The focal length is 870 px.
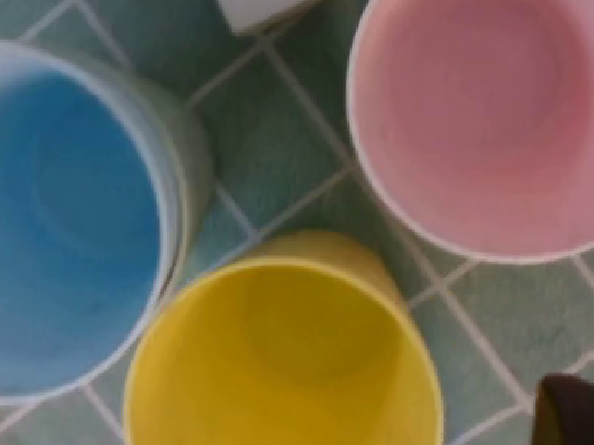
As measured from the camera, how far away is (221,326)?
0.884 ft

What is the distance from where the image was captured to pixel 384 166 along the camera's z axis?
21.8 centimetres

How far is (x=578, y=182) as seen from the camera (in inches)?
8.83

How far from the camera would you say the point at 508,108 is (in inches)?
10.17

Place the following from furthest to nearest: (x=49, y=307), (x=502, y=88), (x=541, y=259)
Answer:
(x=502, y=88), (x=49, y=307), (x=541, y=259)

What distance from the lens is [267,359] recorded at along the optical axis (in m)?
0.283

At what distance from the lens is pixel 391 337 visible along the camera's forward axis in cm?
27.6

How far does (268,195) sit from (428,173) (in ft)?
0.178

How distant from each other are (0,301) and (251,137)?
0.090 m

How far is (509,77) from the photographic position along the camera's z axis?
0.257 meters

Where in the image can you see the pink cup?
(529, 72)

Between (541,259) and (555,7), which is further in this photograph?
(555,7)

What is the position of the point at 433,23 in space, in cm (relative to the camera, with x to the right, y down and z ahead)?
(4.0, -5.9, 25.5)

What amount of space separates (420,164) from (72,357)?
10.9 centimetres

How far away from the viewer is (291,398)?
280 millimetres

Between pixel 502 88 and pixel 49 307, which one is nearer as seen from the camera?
pixel 49 307

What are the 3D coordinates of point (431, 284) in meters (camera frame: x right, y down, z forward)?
(0.042, 0.020, 0.274)

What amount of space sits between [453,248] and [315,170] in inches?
2.77
